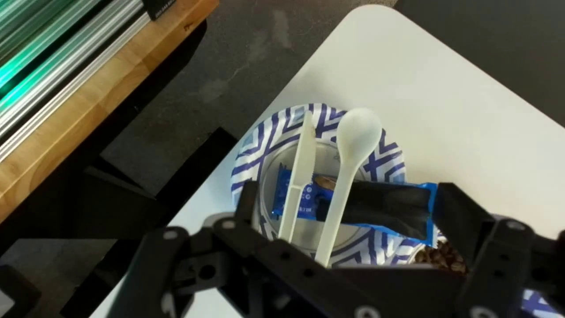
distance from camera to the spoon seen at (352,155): 271mm.
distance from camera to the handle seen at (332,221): 249mm.
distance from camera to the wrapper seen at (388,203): 251mm.
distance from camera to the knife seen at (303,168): 259mm.
